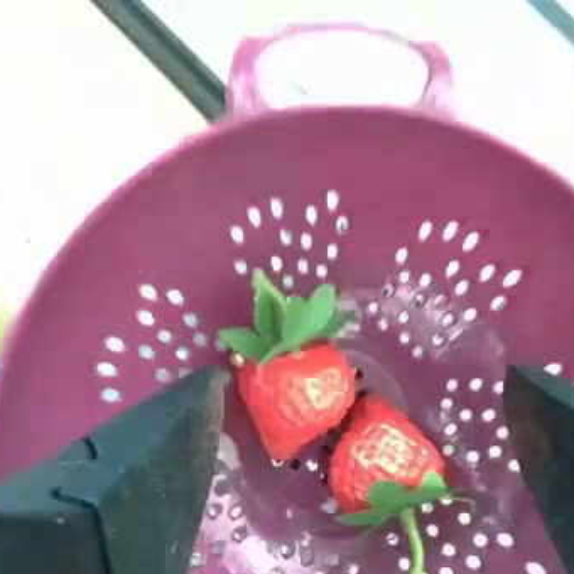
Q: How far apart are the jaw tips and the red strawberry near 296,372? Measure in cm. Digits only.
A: 5.3
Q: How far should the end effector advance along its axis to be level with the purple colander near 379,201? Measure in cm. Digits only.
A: 6.2
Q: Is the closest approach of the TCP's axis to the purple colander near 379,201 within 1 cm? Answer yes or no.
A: no
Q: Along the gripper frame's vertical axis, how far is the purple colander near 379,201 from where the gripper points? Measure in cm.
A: 2.6 up
